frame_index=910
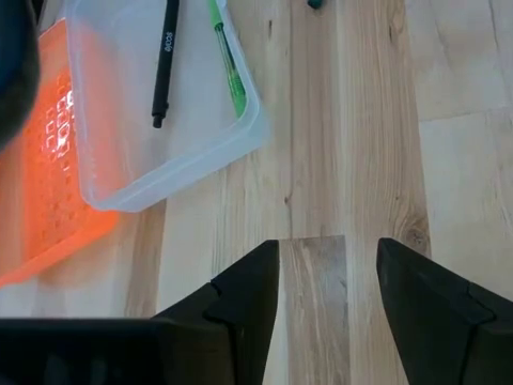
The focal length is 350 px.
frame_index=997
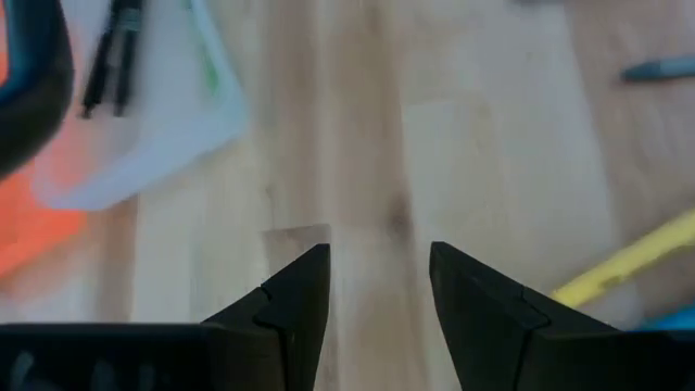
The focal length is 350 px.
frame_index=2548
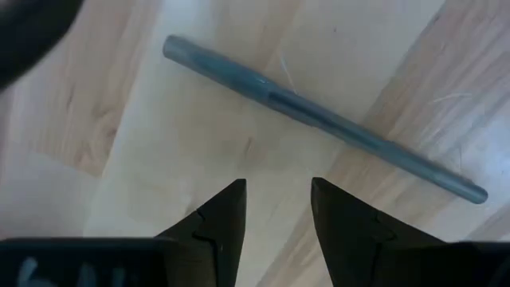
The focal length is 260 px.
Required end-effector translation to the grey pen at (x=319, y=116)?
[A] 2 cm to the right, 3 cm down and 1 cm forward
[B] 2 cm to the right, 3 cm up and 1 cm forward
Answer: B
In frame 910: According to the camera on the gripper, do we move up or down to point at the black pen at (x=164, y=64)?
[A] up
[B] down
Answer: A
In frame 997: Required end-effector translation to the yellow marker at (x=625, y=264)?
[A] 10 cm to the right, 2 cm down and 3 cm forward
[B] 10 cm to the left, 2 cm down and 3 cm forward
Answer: A
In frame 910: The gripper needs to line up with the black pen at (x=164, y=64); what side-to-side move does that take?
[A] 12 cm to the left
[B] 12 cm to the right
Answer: A
